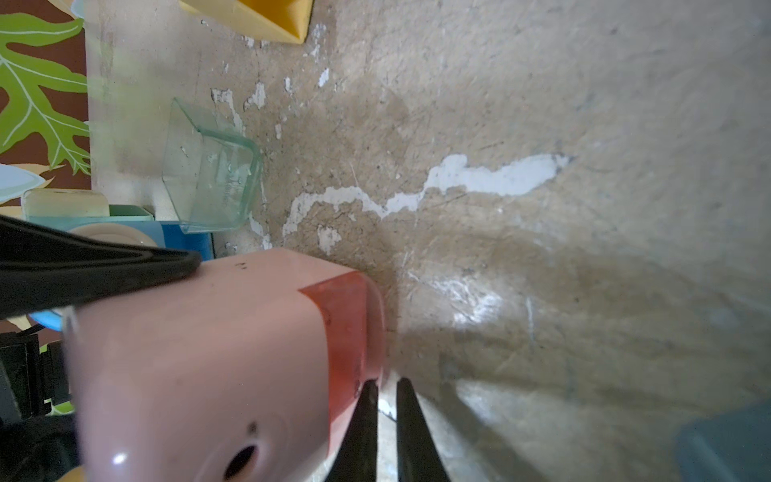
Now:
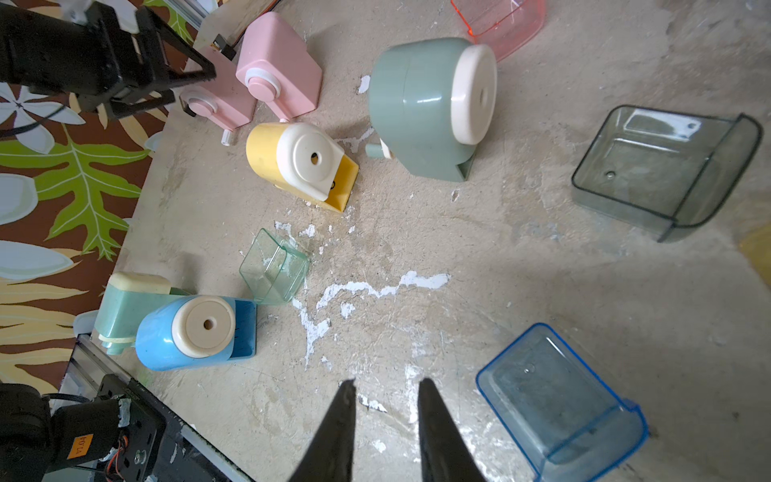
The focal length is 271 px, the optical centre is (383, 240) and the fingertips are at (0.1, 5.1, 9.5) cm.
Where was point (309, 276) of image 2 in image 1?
[267, 180]
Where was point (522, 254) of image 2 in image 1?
out of view
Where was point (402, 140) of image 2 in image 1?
out of view
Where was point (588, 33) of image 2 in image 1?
out of view
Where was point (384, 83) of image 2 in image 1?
out of view
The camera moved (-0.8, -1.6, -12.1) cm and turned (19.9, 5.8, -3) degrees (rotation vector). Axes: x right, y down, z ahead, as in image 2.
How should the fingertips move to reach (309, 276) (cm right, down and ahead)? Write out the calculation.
Same point in image 1: (267, 180)
Lens distortion: small
Without the rotation = (267, 180) rotated by (-19.9, -5.8, 3) degrees = (236, 268)
Shift in x = 236 − 309 = -73 px
Pixels from centre = 236 − 383 = -147 px
Depth = (focal length × move right − pixels from centre × move ahead) ÷ shift = (271 × (-0.8) − (-147) × (-12.1)) ÷ (-73) = (-216.8 − 1778.7) ÷ (-73) = -1995.5 ÷ (-73) = 27.3 cm
Right of the camera ≈ -7.5 cm
Down from the camera ≈ 3.4 cm
From the fingertips = (right, down, depth) − fingertips = (-7.5, 3.4, 27.3) − (0.1, 5.1, 9.5) = (-7.6, -1.7, 17.8) cm
If I closed now, would that point be between the fingertips? no
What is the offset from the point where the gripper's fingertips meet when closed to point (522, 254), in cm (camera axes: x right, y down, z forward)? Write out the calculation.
Same point in image 1: out of view, so can't triangulate
Depth ≈ 18.0 cm
Right of the camera = (x − centre x) × depth ÷ focal length = (522 − 383) × 18.0 ÷ 271 = 9.2 cm
Down from the camera = (y − centre y) × depth ÷ focal length = (254 − 240) × 18.0 ÷ 271 = 0.9 cm
From the fingertips = (right, down, depth) − fingertips = (9.2, 0.9, 18.0) − (0.1, 5.1, 9.5) = (9.1, -4.2, 8.5) cm
If I closed now, would that point be between the fingertips? no
